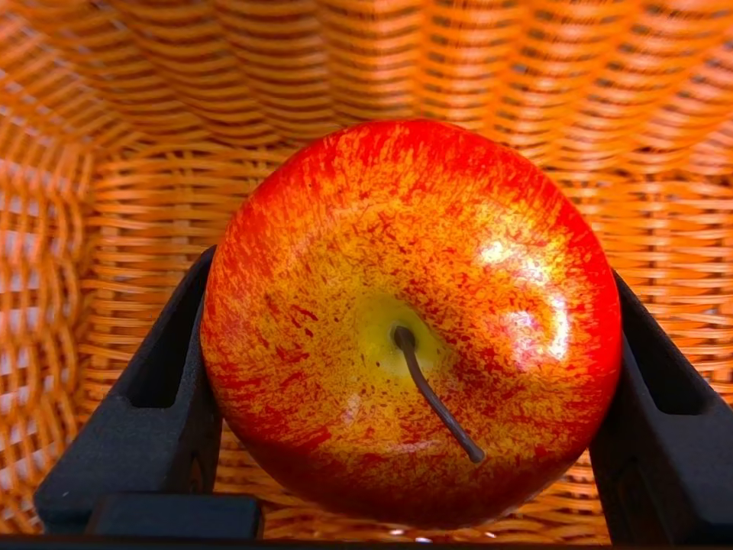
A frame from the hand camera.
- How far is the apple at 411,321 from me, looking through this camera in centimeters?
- Approximately 7.5 cm.
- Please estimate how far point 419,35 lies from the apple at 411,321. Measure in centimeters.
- Approximately 7.4 cm.
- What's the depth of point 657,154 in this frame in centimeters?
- Approximately 16.4 cm.
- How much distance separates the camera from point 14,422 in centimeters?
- Approximately 14.7 cm.
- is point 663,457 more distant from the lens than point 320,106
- Nope.
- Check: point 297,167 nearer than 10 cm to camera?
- Yep.
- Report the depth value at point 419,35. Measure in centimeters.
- Approximately 11.5 cm.
